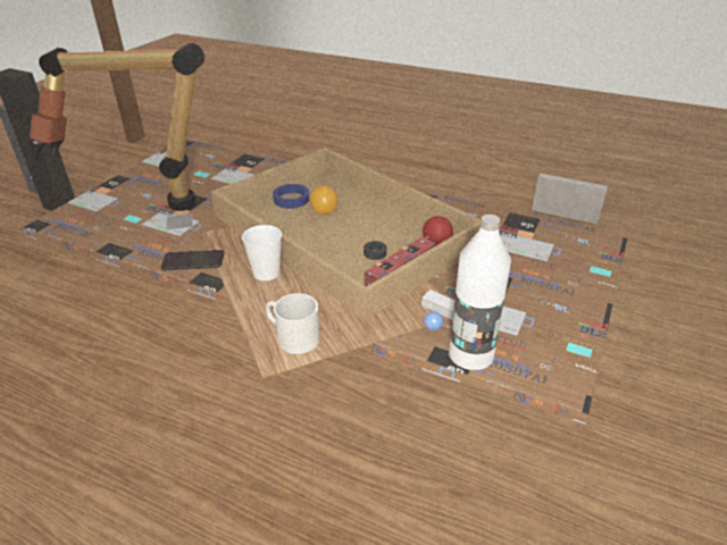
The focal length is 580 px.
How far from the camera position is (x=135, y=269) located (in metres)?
1.42

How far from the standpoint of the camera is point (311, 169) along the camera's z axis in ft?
5.74

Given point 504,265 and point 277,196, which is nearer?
point 504,265

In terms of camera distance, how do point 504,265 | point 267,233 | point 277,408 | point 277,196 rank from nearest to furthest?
point 504,265 < point 267,233 < point 277,196 < point 277,408

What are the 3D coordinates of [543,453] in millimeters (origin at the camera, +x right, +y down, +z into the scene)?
(640, 644, 2062)

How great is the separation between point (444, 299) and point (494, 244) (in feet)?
0.98

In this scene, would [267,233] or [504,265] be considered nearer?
[504,265]

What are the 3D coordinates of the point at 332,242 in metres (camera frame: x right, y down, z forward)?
(-0.079, -0.077, 1.474)

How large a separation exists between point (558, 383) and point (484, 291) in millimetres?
249

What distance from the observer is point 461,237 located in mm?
1368

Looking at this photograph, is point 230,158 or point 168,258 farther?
point 230,158

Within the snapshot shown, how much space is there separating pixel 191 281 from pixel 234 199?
0.33m

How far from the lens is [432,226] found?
1410 mm

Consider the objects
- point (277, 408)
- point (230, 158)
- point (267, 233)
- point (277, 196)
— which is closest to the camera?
point (267, 233)

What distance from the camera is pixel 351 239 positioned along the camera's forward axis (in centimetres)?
148.6

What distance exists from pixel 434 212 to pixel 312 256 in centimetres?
38.6

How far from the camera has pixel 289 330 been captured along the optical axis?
1.12m

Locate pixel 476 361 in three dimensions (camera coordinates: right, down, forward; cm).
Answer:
(21.5, 17.0, 110.4)

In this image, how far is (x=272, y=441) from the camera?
2.11m

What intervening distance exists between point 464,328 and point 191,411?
4.911 feet

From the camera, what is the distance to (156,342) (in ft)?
8.33

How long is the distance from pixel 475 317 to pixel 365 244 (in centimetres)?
46.1

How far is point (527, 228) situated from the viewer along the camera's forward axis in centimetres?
152.6
